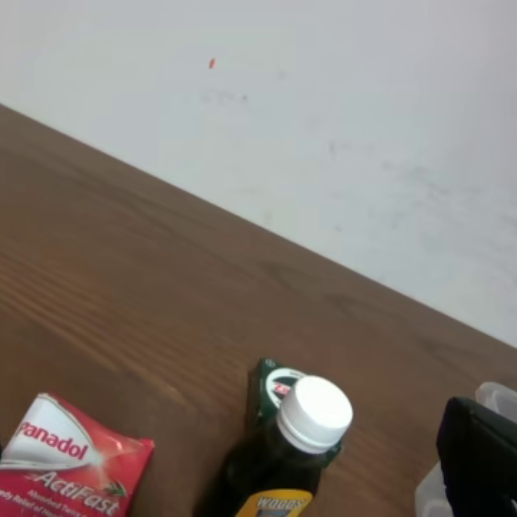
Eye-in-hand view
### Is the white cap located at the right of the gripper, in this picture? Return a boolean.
true

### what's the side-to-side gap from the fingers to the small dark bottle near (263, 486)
1.1 inches right

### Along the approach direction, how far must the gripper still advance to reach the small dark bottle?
3.1 inches

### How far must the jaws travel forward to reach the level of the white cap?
3.2 inches

